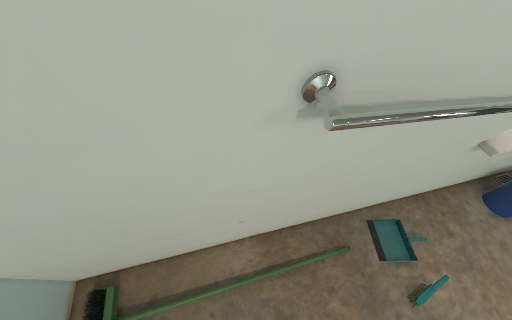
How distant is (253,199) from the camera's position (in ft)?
1.821

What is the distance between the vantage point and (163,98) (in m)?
0.205

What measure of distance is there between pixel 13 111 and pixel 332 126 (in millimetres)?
314

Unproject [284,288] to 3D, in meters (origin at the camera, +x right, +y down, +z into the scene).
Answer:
(0.145, 0.652, 0.946)

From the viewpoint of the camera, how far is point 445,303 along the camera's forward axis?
1.030 m

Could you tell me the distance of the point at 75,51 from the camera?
15.0cm

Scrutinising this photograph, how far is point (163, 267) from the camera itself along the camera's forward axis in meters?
0.913

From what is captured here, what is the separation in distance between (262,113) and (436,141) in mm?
604

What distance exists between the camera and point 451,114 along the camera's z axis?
0.259 metres

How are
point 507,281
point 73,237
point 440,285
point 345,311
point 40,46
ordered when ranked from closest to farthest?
point 40,46
point 73,237
point 345,311
point 440,285
point 507,281

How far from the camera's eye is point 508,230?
1.378 metres

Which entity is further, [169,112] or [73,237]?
[73,237]

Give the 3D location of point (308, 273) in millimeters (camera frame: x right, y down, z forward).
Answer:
(282, 610, 1002)

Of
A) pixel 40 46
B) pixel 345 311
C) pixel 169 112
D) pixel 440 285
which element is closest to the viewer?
pixel 40 46

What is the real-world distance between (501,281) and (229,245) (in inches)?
66.62

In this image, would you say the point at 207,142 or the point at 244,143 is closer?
the point at 207,142

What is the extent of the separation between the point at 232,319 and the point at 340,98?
1022 mm

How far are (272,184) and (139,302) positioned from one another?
2.837ft

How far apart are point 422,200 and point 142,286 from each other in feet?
6.162

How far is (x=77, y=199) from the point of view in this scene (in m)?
0.320

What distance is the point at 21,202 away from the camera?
28.7cm

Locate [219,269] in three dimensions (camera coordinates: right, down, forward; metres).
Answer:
(-0.185, 0.556, 0.946)

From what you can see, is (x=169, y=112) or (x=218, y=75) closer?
(x=218, y=75)
